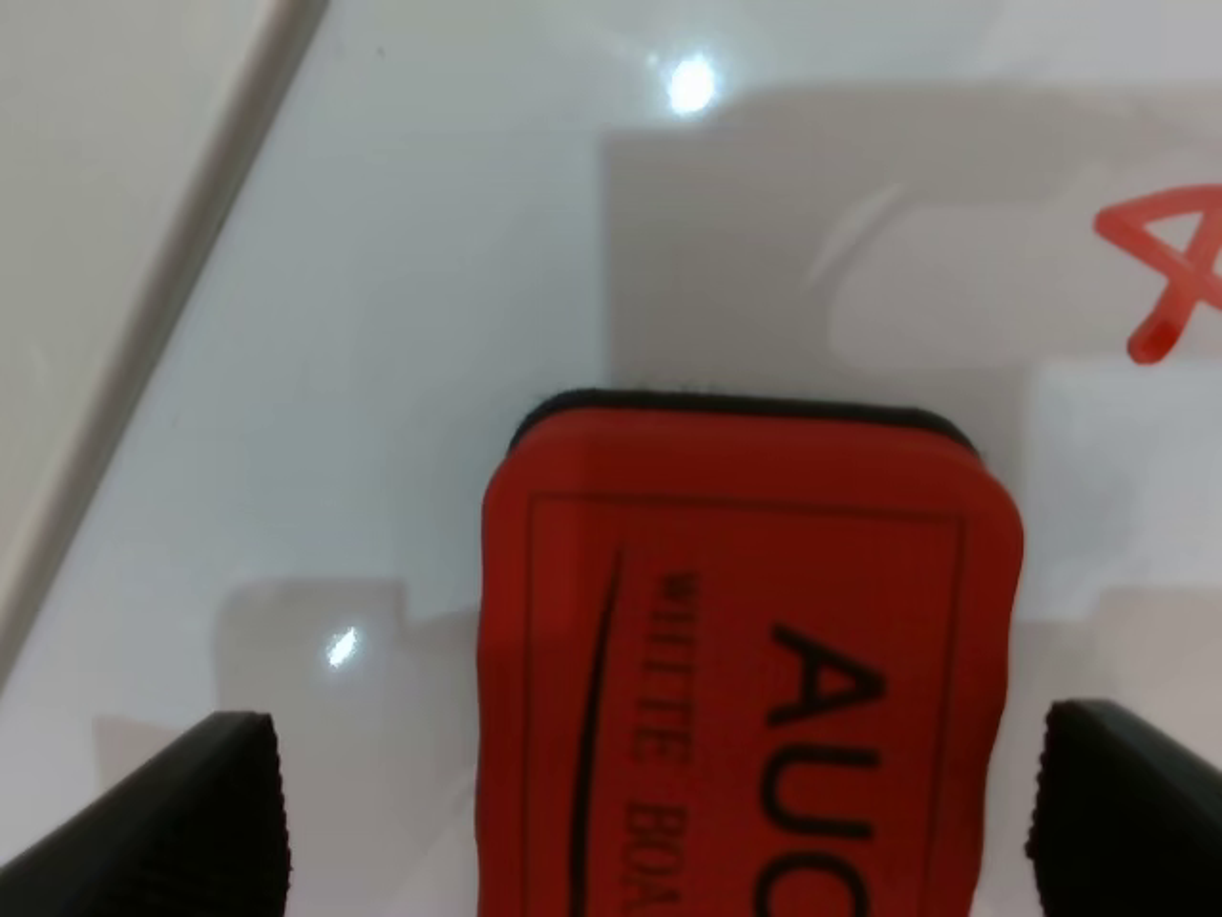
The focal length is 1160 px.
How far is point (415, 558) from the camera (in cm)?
13.6
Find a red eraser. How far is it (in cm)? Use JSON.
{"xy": [745, 625], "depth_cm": 11.9}
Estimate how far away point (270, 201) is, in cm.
12.5
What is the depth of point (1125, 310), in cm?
12.0
